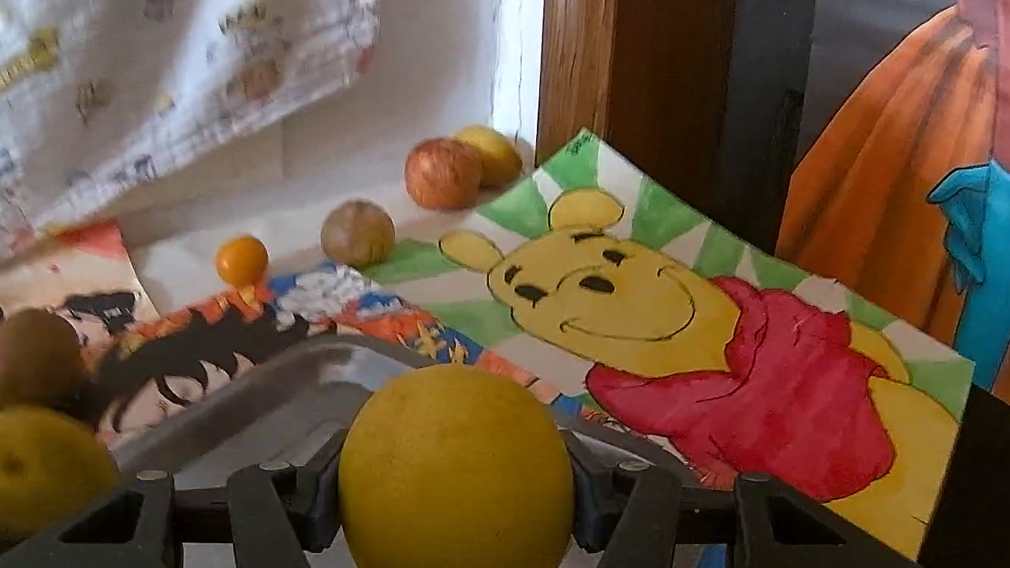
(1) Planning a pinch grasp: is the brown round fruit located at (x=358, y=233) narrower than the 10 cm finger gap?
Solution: Yes.
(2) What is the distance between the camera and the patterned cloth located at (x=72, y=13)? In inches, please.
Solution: 10 in.
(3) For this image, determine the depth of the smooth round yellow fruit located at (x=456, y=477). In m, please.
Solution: 0.10 m.
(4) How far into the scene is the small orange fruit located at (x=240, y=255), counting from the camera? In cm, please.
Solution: 33 cm.
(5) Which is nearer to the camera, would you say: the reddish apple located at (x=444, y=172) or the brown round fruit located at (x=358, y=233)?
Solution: The brown round fruit.
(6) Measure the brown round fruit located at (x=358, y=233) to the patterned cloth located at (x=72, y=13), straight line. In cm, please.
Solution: 25 cm.
